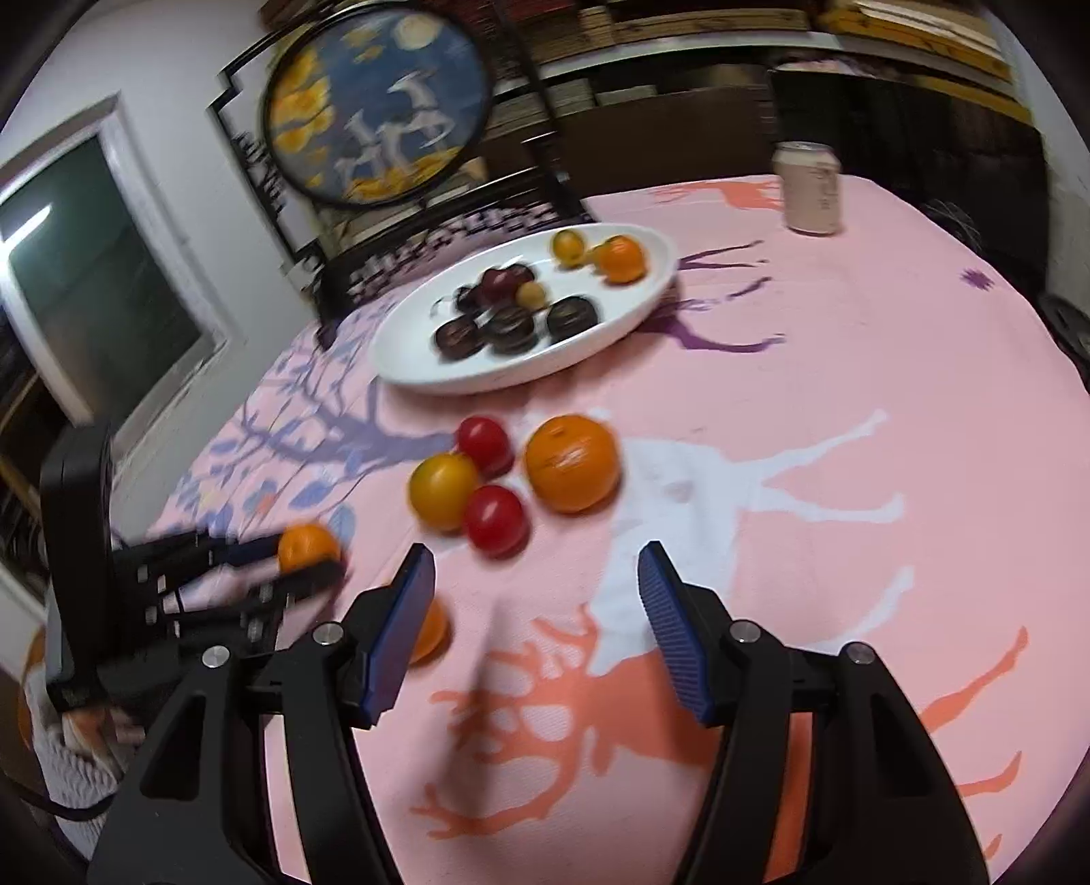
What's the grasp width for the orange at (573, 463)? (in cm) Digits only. 4.2
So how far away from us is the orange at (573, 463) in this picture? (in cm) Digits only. 17.2
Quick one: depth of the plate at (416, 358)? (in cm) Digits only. 33.5
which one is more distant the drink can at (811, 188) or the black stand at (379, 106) black stand
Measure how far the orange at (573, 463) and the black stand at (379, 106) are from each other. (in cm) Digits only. 50.9
